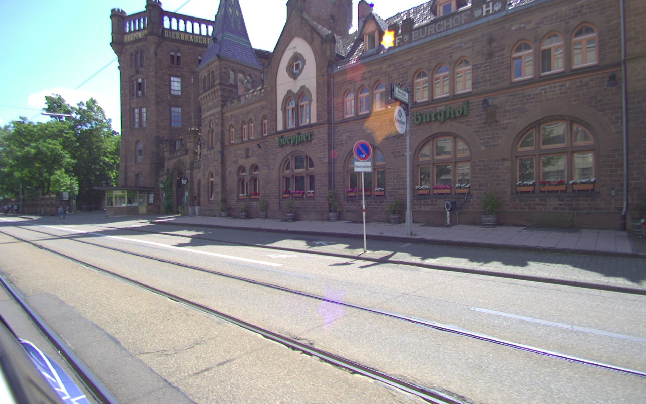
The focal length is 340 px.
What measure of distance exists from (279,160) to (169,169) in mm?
19087

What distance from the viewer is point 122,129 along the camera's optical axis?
3946 centimetres

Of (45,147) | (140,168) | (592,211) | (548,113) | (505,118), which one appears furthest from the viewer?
(45,147)

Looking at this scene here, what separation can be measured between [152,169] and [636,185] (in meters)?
39.4

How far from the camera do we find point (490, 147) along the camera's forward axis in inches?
520

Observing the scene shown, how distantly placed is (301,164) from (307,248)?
31.8 ft

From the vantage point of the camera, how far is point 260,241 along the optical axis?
43.5ft

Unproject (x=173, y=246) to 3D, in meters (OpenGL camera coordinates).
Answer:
(-5.05, -1.57, -11.75)

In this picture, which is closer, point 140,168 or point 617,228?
point 617,228

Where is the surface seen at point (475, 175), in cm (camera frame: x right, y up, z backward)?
(635, 98, -1355)

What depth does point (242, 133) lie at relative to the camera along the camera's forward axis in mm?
24182

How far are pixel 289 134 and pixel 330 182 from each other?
4149 millimetres

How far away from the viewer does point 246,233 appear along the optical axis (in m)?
15.8

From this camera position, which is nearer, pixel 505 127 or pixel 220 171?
pixel 505 127

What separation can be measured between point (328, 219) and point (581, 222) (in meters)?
10.7

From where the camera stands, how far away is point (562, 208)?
11.7 metres

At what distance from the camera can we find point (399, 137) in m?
15.8

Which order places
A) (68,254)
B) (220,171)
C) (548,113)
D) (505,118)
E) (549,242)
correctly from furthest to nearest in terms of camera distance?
(220,171) → (505,118) → (548,113) → (68,254) → (549,242)

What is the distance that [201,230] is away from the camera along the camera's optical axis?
1799 centimetres

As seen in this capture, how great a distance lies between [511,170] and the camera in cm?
1277

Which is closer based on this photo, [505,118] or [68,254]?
[68,254]

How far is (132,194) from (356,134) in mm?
28959

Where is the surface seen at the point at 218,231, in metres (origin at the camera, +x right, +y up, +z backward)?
(-5.07, -1.54, -17.10)
